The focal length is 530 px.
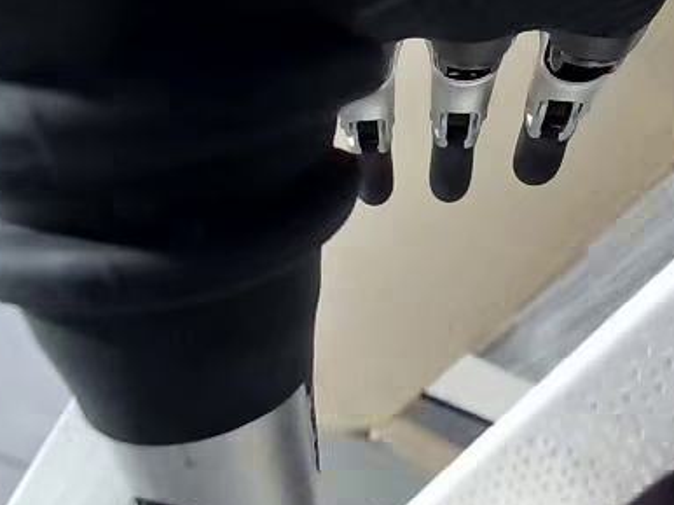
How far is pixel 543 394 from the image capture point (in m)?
0.26

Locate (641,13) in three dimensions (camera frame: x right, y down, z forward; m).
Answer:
(0.046, -0.036, 0.079)

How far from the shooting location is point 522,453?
0.28m

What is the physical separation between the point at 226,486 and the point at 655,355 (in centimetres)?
23.7

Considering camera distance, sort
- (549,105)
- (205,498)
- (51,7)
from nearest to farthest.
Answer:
1. (51,7)
2. (205,498)
3. (549,105)

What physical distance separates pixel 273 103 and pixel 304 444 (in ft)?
0.14

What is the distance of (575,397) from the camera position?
256 millimetres

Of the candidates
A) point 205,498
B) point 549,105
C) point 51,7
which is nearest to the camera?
point 51,7

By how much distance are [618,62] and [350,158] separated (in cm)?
8.2

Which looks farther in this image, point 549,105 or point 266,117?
point 549,105

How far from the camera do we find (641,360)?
238 millimetres

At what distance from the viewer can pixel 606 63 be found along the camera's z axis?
112 mm

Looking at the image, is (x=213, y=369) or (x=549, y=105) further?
(x=549, y=105)

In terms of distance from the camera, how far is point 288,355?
0.06 meters

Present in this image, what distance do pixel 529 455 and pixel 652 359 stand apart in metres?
0.09

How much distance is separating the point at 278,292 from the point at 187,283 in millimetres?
10

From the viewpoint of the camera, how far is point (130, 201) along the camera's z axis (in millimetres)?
51

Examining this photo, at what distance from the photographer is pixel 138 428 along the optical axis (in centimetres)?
6.1

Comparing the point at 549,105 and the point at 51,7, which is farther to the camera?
the point at 549,105

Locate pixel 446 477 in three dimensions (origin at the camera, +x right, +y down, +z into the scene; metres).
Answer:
(0.066, 0.137, 0.306)

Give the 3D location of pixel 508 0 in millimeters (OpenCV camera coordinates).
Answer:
(22, -32, 68)

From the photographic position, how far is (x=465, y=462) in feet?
0.98
